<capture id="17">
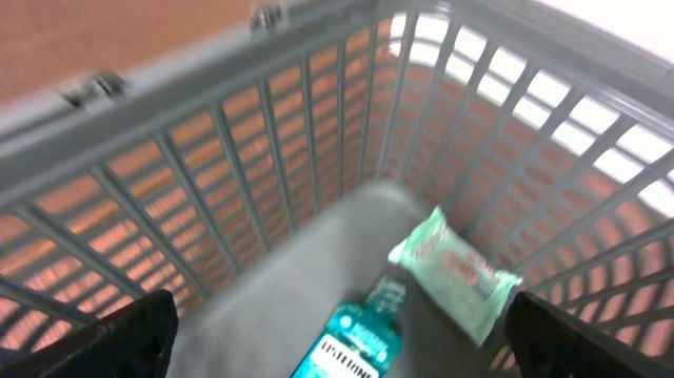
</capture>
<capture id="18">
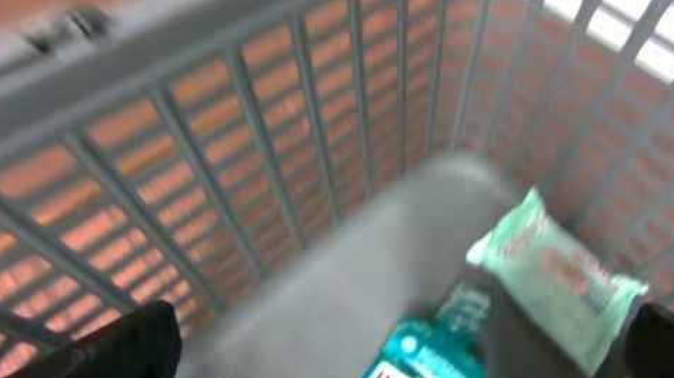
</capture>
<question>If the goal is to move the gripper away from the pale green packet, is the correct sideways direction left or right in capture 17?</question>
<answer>left</answer>
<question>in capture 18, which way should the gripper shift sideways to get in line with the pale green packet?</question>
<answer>right</answer>
